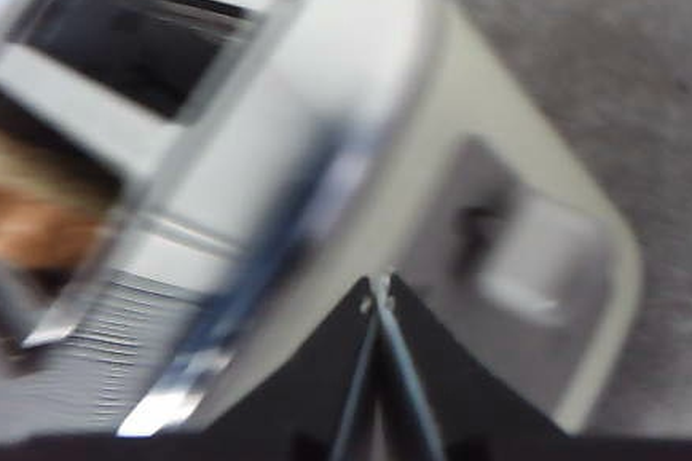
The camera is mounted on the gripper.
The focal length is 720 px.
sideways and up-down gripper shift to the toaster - Left: 0.7 inches, then up: 0.9 inches
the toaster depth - 6.1 inches
